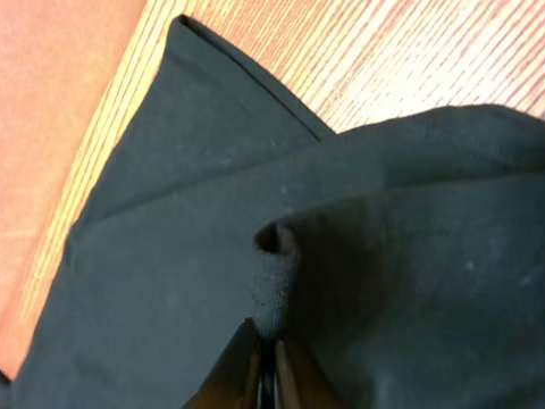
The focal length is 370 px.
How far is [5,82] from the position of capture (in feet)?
0.829

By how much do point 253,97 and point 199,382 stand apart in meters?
0.196

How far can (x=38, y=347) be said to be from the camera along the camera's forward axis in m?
0.370

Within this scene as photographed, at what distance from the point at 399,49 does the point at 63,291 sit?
13.54 inches

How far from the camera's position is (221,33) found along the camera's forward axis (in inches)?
9.36

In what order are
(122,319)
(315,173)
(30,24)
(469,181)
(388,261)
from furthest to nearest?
(122,319) > (30,24) > (315,173) > (388,261) > (469,181)

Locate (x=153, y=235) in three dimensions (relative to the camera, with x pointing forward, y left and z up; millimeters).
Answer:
(275, 89, -23)

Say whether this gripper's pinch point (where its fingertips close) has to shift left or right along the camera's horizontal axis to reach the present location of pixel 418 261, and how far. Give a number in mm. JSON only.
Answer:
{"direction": "right", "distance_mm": 72}

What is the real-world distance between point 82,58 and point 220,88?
0.397 ft

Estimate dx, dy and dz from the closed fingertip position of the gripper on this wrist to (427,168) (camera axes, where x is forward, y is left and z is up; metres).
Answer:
(0.081, -0.075, 0.051)

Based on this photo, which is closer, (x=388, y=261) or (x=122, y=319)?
(x=388, y=261)

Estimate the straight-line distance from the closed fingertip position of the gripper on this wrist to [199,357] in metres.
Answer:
0.181

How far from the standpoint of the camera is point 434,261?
17.4 centimetres

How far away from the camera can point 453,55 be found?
0.556ft

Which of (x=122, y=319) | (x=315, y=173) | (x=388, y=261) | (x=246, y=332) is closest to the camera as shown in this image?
(x=246, y=332)

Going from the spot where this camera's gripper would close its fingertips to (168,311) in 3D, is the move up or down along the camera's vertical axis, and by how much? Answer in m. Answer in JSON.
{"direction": "down", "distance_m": 0.044}

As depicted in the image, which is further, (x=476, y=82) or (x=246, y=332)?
(x=476, y=82)

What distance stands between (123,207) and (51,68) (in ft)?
0.374

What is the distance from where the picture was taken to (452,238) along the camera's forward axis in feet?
0.556

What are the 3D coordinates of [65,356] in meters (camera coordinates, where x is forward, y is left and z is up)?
(0.343, 0.196, -0.143)

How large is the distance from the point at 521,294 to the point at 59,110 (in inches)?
12.94

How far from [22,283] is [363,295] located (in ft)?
1.221

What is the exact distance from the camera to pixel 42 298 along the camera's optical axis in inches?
14.37

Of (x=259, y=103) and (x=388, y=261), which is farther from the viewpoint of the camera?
(x=259, y=103)

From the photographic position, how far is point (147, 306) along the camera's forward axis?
0.926ft

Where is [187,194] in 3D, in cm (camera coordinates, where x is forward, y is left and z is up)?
(25.6, 5.9, 0.7)

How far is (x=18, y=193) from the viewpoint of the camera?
0.320 m
